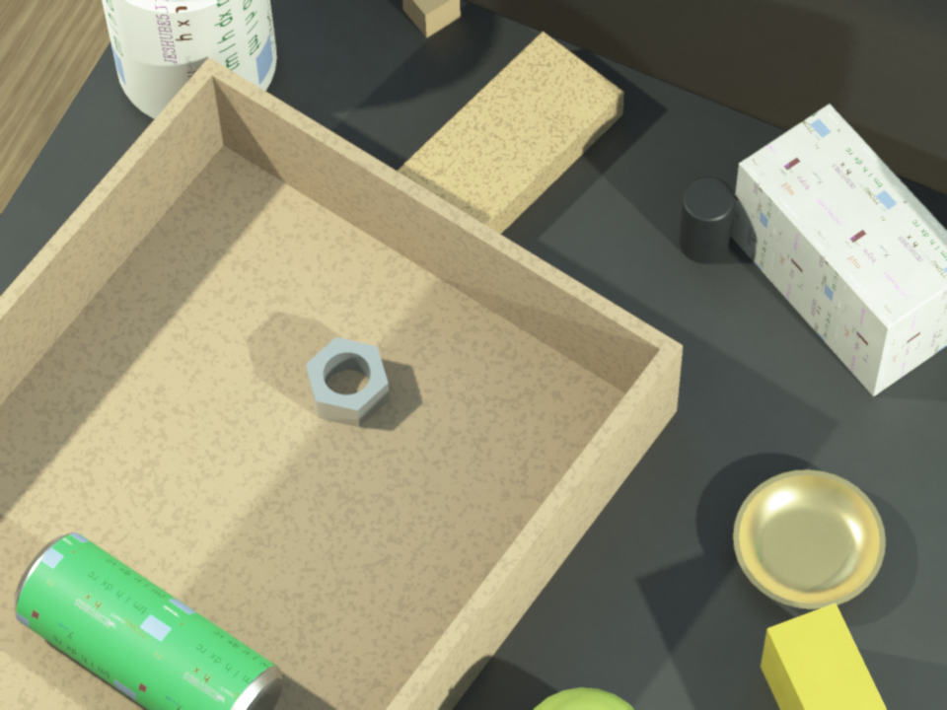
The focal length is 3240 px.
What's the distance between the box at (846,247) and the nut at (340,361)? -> about 0.27 metres
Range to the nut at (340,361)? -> about 1.70 metres
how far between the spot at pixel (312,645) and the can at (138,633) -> about 0.10 metres
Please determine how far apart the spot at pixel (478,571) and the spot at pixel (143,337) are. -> about 0.22 metres
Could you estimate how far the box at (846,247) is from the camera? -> about 1.65 metres
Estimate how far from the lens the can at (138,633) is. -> about 1.59 metres
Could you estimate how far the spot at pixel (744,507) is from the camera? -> about 1.66 metres
